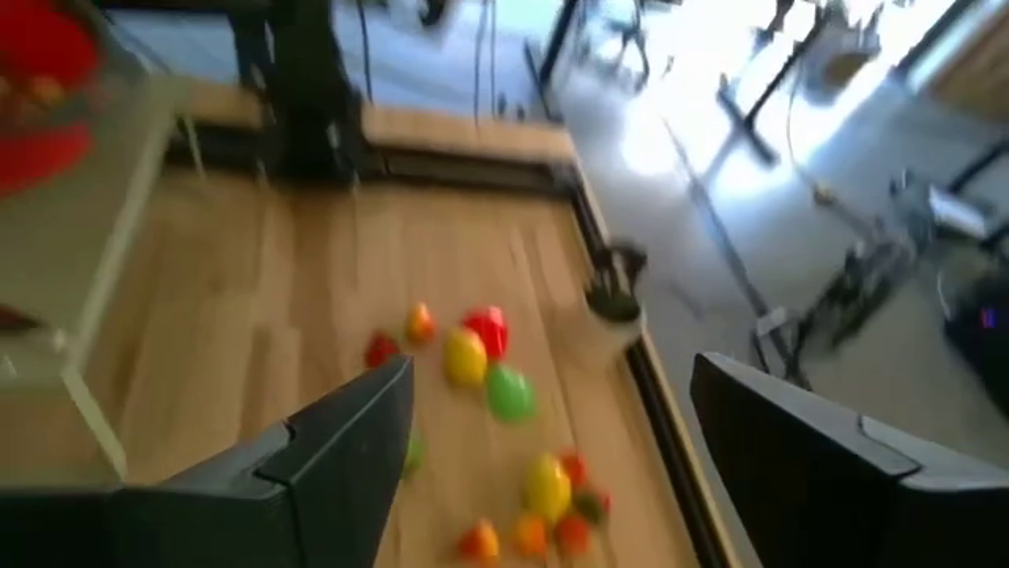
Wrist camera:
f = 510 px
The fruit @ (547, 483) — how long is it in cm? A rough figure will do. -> Around 6 centimeters.
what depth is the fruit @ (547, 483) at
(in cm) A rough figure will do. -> Around 45 centimeters.
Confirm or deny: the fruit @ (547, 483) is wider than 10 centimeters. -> No.
